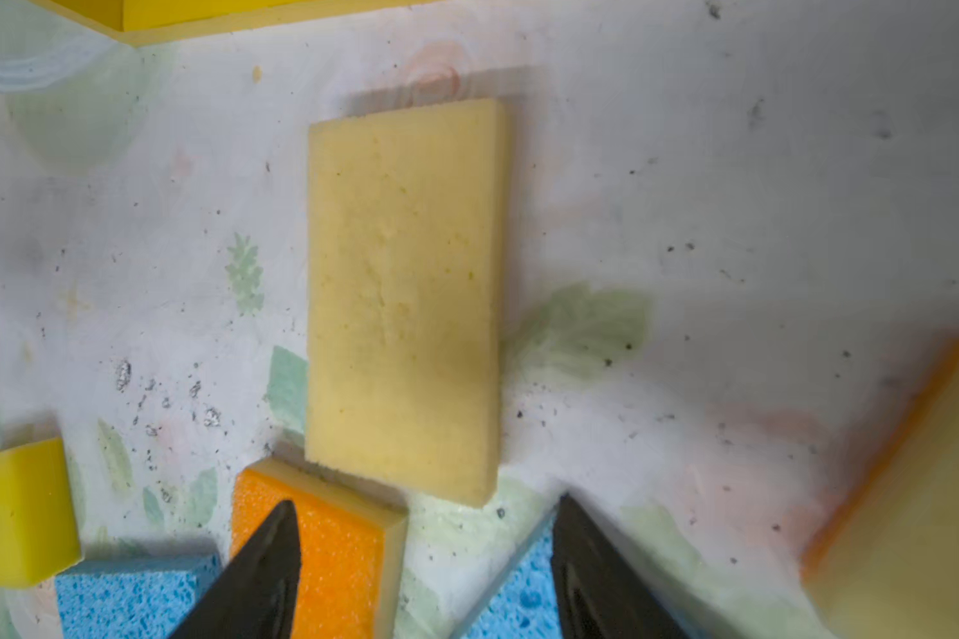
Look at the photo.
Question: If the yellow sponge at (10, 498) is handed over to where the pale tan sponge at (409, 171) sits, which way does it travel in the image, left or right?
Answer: right

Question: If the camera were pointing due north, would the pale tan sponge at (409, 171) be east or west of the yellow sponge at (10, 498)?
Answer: east

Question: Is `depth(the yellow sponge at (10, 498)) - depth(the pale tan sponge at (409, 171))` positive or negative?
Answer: positive

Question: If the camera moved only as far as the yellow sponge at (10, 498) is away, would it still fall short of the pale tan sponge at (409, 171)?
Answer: no

